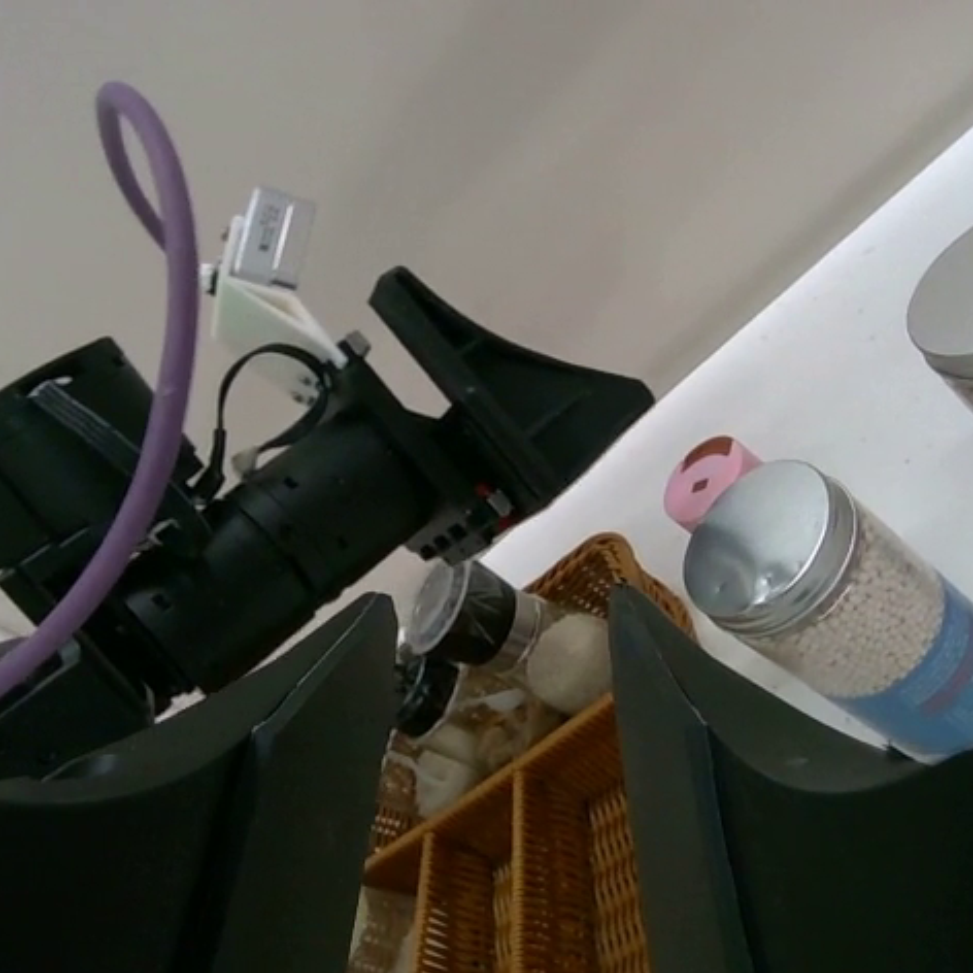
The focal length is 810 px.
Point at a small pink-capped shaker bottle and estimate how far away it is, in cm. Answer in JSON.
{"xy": [718, 462], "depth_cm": 37.0}
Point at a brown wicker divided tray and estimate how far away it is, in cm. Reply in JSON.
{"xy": [520, 875], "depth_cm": 40.2}
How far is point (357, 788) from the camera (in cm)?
11.6
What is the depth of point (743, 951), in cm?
6.6
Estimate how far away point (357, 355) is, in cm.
29.4
